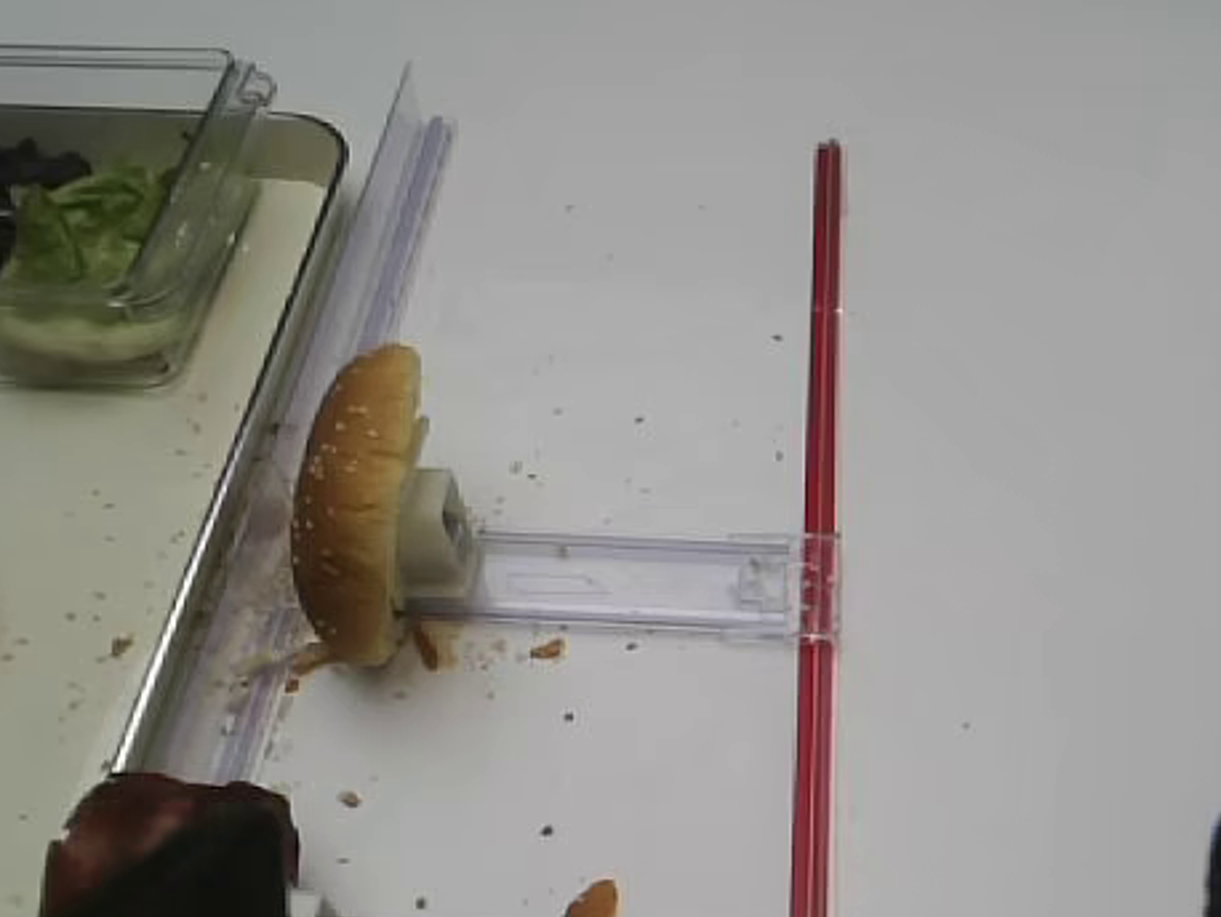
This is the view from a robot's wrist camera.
Physically, the unpatched bun near [355, 507] is about 0.086 m in length.
The image puts the unpatched bun near [355, 507] at a depth of 0.337 m.
